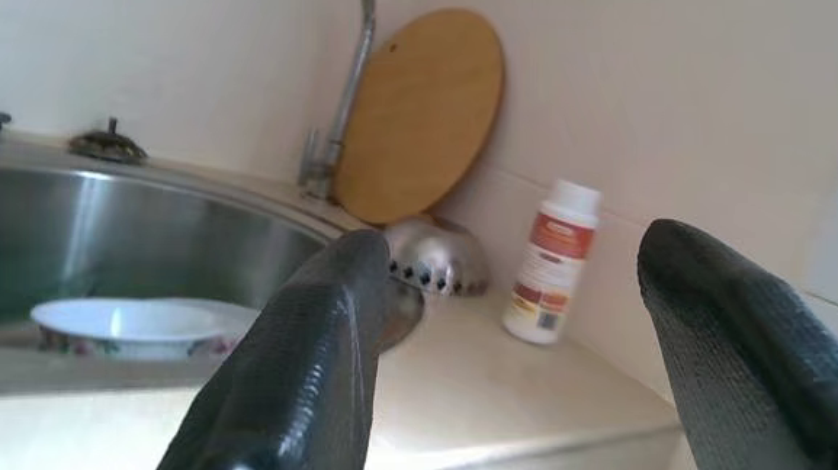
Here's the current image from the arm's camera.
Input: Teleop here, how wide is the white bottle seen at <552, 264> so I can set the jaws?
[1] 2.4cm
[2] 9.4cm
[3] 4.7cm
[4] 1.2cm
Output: 3
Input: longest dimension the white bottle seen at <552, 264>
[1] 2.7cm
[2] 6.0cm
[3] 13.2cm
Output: 3
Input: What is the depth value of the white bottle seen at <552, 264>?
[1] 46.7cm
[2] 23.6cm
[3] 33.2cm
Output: 1
